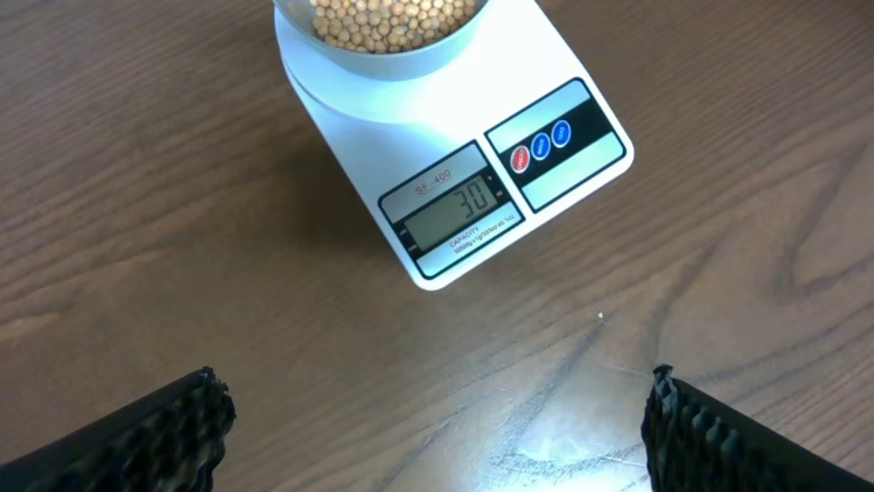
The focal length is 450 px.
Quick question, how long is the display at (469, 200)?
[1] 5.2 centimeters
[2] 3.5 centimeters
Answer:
1
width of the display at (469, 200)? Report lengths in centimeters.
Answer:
2.0 centimeters
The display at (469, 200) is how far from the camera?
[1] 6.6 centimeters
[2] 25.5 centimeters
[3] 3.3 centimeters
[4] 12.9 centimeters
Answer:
2
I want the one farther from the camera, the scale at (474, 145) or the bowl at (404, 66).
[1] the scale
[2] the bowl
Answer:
1
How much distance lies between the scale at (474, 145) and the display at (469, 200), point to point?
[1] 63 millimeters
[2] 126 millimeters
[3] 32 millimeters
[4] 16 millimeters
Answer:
3
